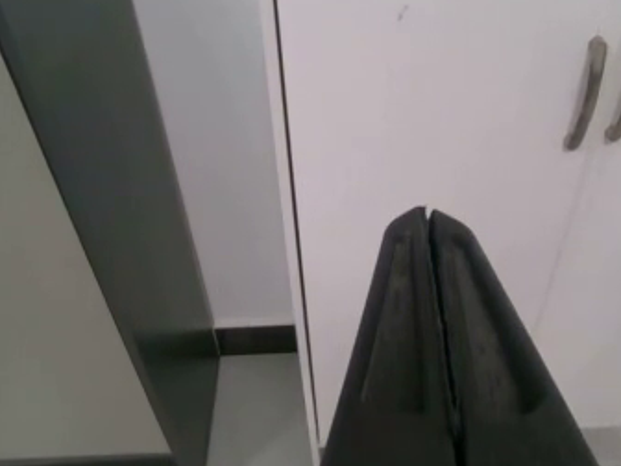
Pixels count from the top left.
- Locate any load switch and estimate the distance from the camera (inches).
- I can't see the load switch here.
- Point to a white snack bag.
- I can't see the white snack bag here.
